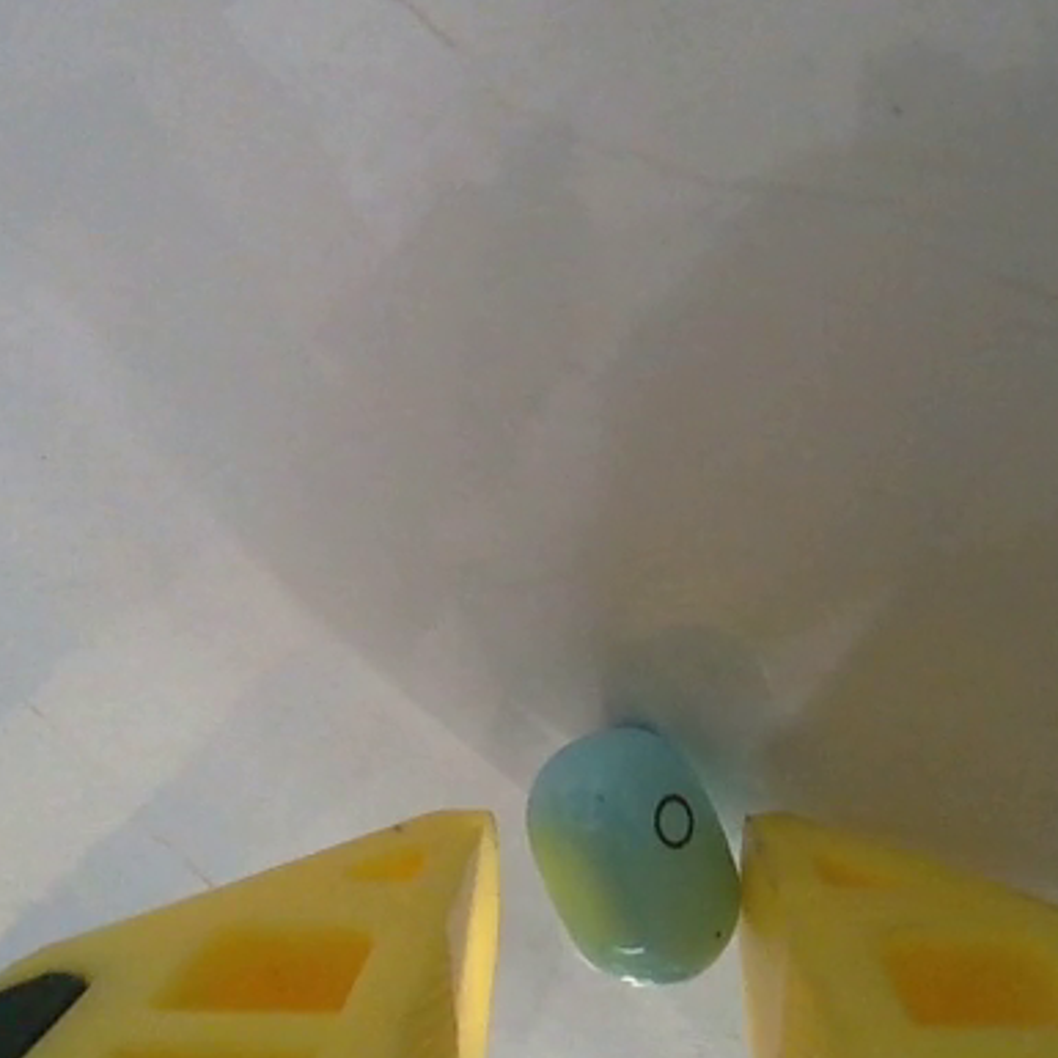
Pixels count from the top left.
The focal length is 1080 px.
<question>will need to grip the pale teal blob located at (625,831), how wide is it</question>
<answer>About 1.5 cm.</answer>
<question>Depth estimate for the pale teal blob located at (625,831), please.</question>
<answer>About 8.6 cm.</answer>
